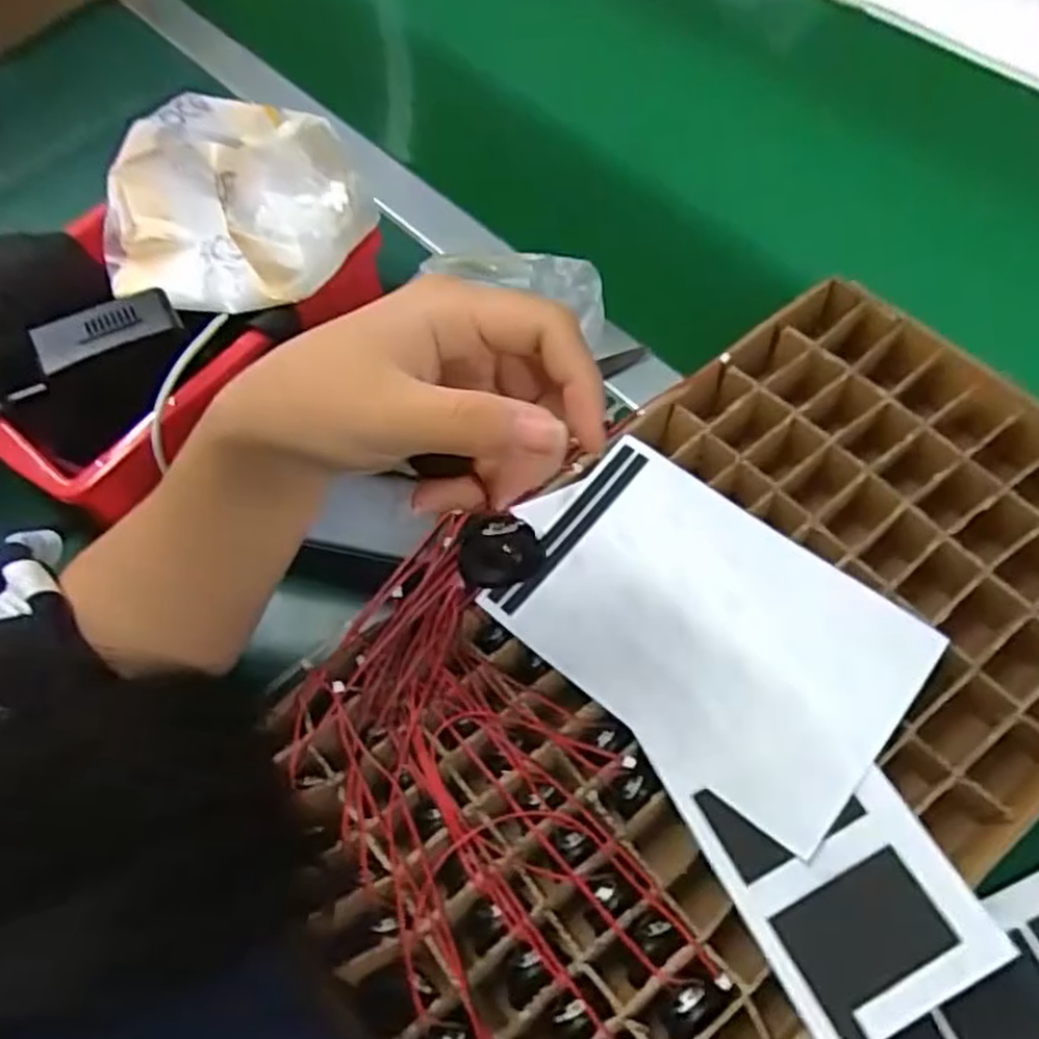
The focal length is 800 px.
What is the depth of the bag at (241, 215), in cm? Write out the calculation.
Endpoints: (105, 215), (379, 215)
True size ≈ 15.8 cm
Size in the image = 379 - 105 = 274 px
Depth = focal length * true size / size in the image = 800 * 15.8 / 274 = 46.1 cm
